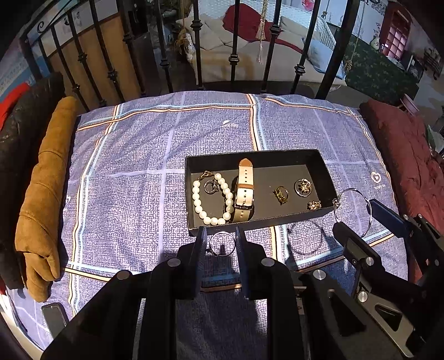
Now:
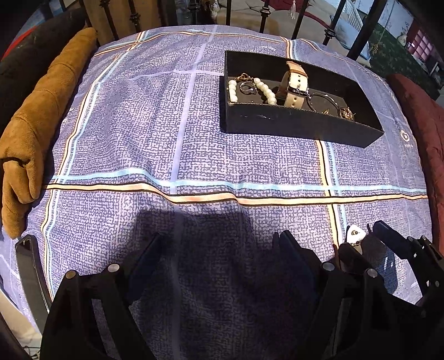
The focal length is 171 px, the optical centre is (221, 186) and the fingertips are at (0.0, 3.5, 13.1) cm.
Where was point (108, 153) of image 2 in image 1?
[110, 254]
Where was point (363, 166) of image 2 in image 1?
[318, 237]
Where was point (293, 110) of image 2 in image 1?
[240, 223]
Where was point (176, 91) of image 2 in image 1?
[151, 197]
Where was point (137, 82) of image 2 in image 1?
[119, 181]
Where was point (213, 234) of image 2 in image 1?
[190, 311]
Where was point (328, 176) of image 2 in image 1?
[279, 258]
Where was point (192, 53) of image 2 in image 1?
[161, 144]
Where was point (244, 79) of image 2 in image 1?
[207, 175]
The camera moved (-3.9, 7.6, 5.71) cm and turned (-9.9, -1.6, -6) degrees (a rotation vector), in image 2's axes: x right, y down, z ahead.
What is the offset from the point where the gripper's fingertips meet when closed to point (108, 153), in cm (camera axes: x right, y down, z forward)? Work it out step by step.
In image 1: (110, 254)
Lens distortion: too large to triangulate
Depth ≈ 14.0 cm
Right of the camera ≈ -11.3 cm
Down from the camera ≈ -3.3 cm
From the fingertips = (right, down, depth) − fingertips = (-11.3, -3.3, 14.0) − (0.0, 3.5, 13.1) = (-11.3, -6.8, 0.9) cm
Between the fingers? no
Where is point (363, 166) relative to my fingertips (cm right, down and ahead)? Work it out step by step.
In image 1: (318, 237)
Lens distortion: too large to triangulate
Depth ≈ 15.8 cm
Right of the camera ≈ 17.7 cm
Down from the camera ≈ -2.4 cm
From the fingertips = (right, down, depth) − fingertips = (17.7, -2.4, 15.8) − (0.0, 3.5, 13.1) = (17.7, -5.9, 2.7) cm
Between the fingers? no
